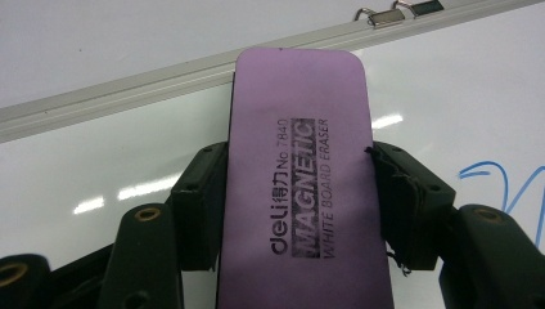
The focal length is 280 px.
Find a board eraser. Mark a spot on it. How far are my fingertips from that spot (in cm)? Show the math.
Where the fingertips would meet: at (297, 170), depth ≈ 11.2 cm
Board eraser: at (303, 249), depth ≈ 7.5 cm
Ahead = object depth - fingertip depth = 7.5 - 11.2 = -3.7 cm
Right of the fingertips ≈ -0.2 cm
Down from the fingertips ≈ 1.9 cm
Straight-line distance = sqrt(ahead^2 + right^2 + down^2) = sqrt((-3.7)^2 + (-0.2)^2 + 1.9^2) = 4.2 cm
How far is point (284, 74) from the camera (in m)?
0.096
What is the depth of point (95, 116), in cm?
12.8
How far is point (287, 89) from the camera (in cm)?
9.4
